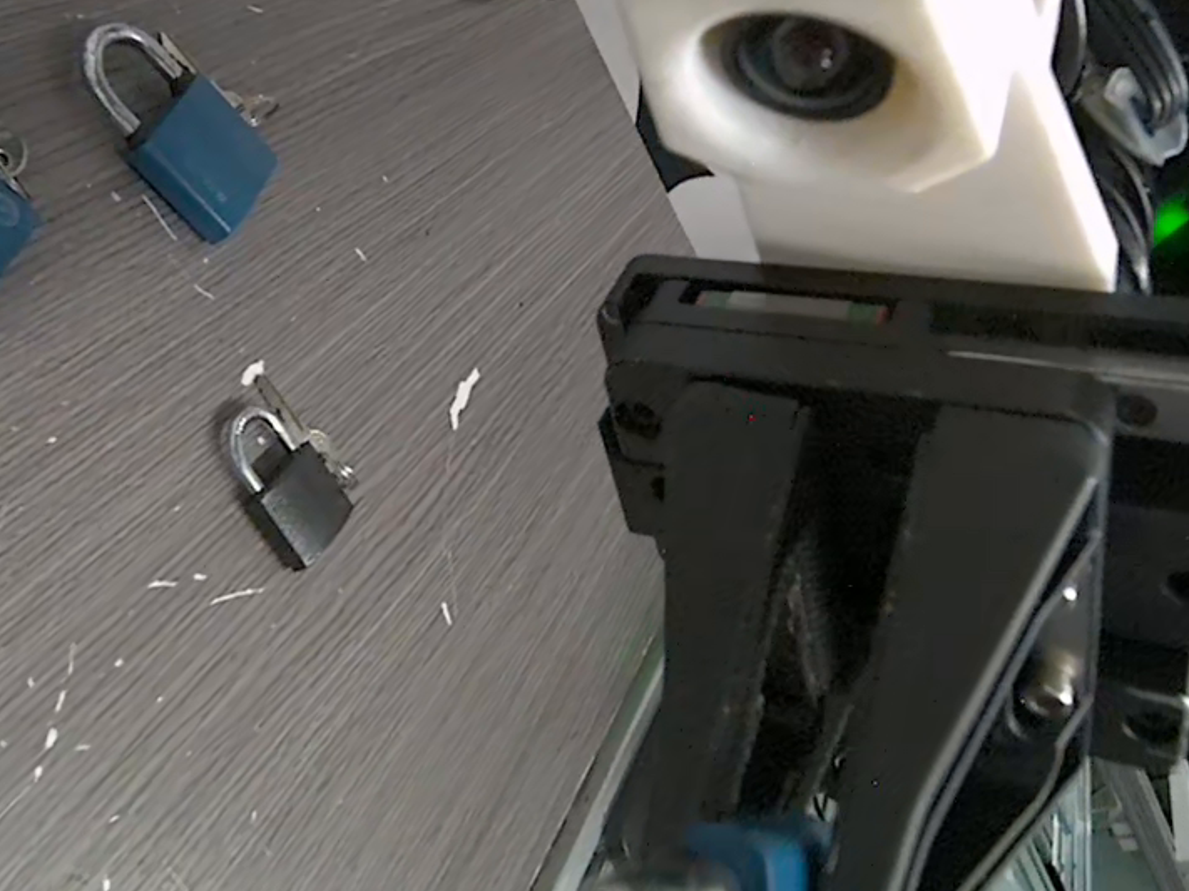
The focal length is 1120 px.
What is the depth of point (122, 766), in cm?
30.6
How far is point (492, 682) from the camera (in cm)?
44.3
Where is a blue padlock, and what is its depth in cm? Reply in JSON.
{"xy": [201, 152], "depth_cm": 37.7}
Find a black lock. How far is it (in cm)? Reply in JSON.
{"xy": [301, 502], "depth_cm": 37.6}
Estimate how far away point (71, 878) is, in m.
0.286
